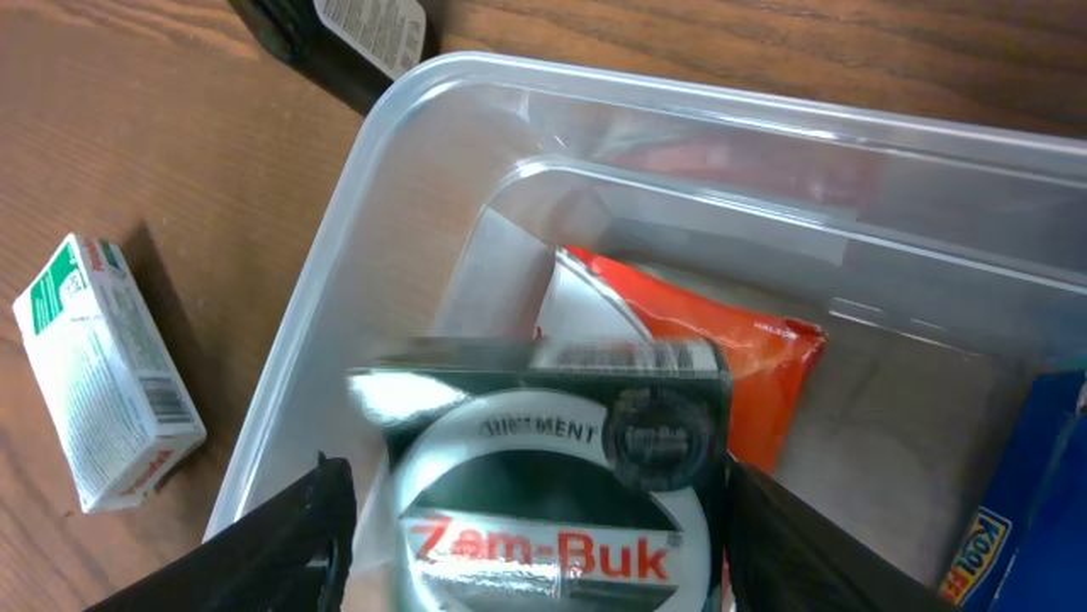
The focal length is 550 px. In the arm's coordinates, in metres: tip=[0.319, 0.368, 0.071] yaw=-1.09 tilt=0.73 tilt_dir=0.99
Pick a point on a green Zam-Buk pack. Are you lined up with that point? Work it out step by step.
Green Zam-Buk pack: at (552, 459)
Going straight down, the gripper lands at: (537, 506)
Gap right in the picture ≈ 0.007 m
Gap up in the picture ≈ 0.009 m
Picture right, in the arm's axes = (cos(yaw), sin(yaw)) = (cos(-1.09), sin(-1.09)) = (0.462, -0.887)
Picture up, in the arm's axes = (-sin(yaw), cos(yaw)) = (0.887, 0.462)
Move = gap right × picture right + gap up × picture up = 0.007 × (0.462, -0.887) + 0.009 × (0.887, 0.462) = (0.011, -0.002) m
Target = tip + move = (0.319, 0.368) + (0.011, -0.002) = (0.330, 0.366) m
Length of the move = √(0.011² + (-0.002)²) = 0.011 m
Lined up (within 0.02 m)? 0.011 < 0.02, so yes
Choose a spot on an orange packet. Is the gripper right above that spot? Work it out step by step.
Orange packet: at (771, 378)
Going straight down, the gripper lands at: (537, 506)
Gap right in the picture ≈ 0.038 m
Gap up in the picture ≈ 0.023 m
Picture right, in the arm's axes = (cos(yaw), sin(yaw)) = (cos(-1.09), sin(-1.09)) = (0.462, -0.887)
Picture up, in the arm's axes = (-sin(yaw), cos(yaw)) = (0.887, 0.462)
Move = gap right × picture right + gap up × picture up = 0.038 × (0.462, -0.887) + 0.023 × (0.887, 0.462) = (0.038, -0.023) m
Target = tip + move = (0.319, 0.368) + (0.038, -0.023) = (0.357, 0.345) m
Length of the move = √(0.038² + (-0.023)²) = 0.044 m
Lined up (within 0.02 m)? 0.044 ≥ 0.02, so no
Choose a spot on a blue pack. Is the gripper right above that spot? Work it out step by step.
Blue pack: at (1038, 485)
Going straight down, the gripper lands at: (537, 506)
Gap right in the picture ≈ 0.086 m
Gap up in the picture ≈ 0.003 m
Picture right, in the arm's axes = (cos(yaw), sin(yaw)) = (cos(-1.09), sin(-1.09)) = (0.462, -0.887)
Picture up, in the arm's axes = (-sin(yaw), cos(yaw)) = (0.887, 0.462)
Move = gap right × picture right + gap up × picture up = 0.086 × (0.462, -0.887) + 0.003 × (0.887, 0.462) = (0.042, -0.075) m
Target = tip + move = (0.319, 0.368) + (0.042, -0.075) = (0.361, 0.293) m
Length of the move = √(0.042² + (-0.075)²) = 0.086 m
Lined up (within 0.02 m)? 0.086 ≥ 0.02, so no
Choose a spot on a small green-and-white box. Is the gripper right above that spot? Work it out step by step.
Small green-and-white box: at (104, 378)
Going straight down, the gripper lands at: (537, 506)
Gap right in the picture ≈ -0.217 m
Gap up in the picture ≈ 0.027 m
Picture right, in the arm's axes = (cos(yaw), sin(yaw)) = (cos(-1.09), sin(-1.09)) = (0.462, -0.887)
Picture up, in the arm's axes = (-sin(yaw), cos(yaw)) = (0.887, 0.462)
Move = gap right × picture right + gap up × picture up = -0.217 × (0.462, -0.887) + 0.027 × (0.887, 0.462) = (-0.076, 0.205) m
Target = tip + move = (0.319, 0.368) + (-0.076, 0.205) = (0.243, 0.573) m
Length of the move = √((-0.076)² + 0.205²) = 0.219 m
Lined up (within 0.02 m)? 0.219 ≥ 0.02, so no
